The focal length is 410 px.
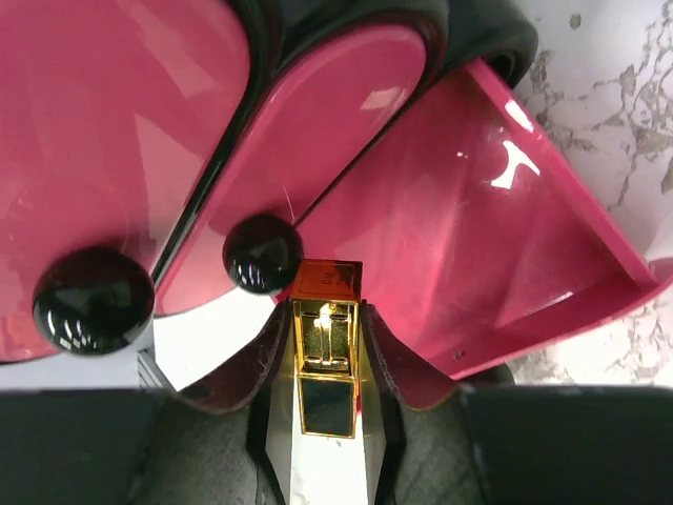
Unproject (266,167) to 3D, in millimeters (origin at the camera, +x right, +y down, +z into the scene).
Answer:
(-20, -25, 120)

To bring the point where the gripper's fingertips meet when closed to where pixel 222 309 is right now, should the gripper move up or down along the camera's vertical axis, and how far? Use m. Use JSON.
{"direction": "down", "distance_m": 0.034}

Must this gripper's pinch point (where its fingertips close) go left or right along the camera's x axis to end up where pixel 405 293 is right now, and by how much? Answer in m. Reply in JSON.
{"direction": "right", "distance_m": 0.040}

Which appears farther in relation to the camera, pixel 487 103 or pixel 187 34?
pixel 487 103

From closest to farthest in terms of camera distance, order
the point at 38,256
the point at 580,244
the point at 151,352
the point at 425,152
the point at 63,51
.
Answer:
the point at 63,51 < the point at 38,256 < the point at 580,244 < the point at 425,152 < the point at 151,352

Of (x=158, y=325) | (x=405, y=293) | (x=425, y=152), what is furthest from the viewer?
(x=158, y=325)

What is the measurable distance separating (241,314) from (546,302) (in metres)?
0.272

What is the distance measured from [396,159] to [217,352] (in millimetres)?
320

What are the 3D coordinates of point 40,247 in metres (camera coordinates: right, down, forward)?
(-0.071, -0.001, 0.099)

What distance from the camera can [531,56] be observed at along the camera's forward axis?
0.473 feet

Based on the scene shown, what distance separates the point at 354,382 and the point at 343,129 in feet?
0.274

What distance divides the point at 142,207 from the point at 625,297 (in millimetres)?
142

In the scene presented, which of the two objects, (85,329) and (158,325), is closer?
(85,329)

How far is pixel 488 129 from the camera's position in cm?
16.7

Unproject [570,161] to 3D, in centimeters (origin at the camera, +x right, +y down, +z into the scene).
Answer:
(9.2, -3.6, 15.8)

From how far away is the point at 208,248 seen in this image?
6.13 inches

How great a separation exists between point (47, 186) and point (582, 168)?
0.560ft

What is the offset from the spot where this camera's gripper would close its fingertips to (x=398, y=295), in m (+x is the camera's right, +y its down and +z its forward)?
(0.036, 0.002, 0.074)

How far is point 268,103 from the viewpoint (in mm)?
94

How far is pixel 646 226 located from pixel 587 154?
0.033 metres

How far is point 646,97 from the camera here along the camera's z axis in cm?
13.8

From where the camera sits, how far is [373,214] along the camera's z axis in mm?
216

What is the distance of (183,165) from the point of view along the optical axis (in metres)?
0.099

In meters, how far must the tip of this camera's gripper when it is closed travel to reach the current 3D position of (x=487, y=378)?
0.076

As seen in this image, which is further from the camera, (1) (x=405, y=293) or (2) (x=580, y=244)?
(1) (x=405, y=293)

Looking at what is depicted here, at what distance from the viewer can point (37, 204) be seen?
0.085 metres

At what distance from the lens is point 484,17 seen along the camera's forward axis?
0.123m
